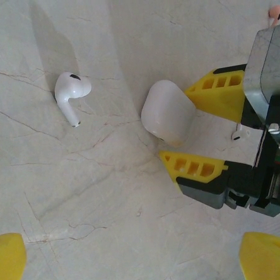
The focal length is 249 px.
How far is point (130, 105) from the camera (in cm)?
19.3
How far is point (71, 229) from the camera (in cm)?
17.3
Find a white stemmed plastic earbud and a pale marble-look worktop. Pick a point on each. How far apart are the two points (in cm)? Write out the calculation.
White stemmed plastic earbud: at (71, 95), depth ≈ 14.4 cm
Pale marble-look worktop: at (8, 189), depth ≈ 13.9 cm
Gap across the image ≈ 6.5 cm
Depth gap = 14.4 - 13.9 = 0.5 cm
Distance = √(gap across the image² + depth gap²) = √(6.5² + 0.5²) = 6.5 cm
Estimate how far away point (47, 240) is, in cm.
16.2
